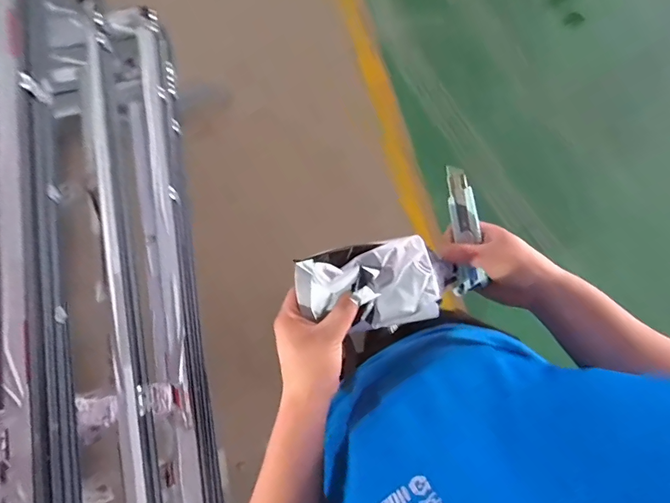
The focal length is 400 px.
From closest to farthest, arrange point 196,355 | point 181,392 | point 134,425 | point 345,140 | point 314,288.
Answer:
1. point 314,288
2. point 134,425
3. point 181,392
4. point 196,355
5. point 345,140

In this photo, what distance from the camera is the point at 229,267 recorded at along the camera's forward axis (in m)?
1.76

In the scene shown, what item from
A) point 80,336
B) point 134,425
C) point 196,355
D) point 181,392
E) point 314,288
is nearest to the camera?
point 314,288

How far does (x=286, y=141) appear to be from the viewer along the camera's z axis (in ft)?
5.43

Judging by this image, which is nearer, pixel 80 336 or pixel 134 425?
pixel 134 425

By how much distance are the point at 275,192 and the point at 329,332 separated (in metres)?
1.37

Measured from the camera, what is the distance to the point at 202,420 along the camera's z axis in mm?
1079

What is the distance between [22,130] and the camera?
750mm

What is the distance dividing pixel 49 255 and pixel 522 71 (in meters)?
2.05

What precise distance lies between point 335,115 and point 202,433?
48.30 inches

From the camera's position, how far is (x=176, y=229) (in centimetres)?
112.4

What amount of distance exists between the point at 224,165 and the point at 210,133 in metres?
0.14

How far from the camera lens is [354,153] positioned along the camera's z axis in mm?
1659

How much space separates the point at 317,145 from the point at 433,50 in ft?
2.67

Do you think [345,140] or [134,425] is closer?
[134,425]

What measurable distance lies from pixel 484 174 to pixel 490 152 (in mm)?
111

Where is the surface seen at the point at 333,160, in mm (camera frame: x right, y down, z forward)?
(-9, -384, 1679)

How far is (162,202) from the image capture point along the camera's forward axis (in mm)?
1095

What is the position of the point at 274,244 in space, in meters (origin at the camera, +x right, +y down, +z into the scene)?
(-0.271, -0.032, 1.757)

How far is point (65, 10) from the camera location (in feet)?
3.66

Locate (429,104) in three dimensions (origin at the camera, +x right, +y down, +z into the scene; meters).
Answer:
(0.451, -0.703, 1.908)

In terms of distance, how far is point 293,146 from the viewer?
5.475ft

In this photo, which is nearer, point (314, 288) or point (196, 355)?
point (314, 288)
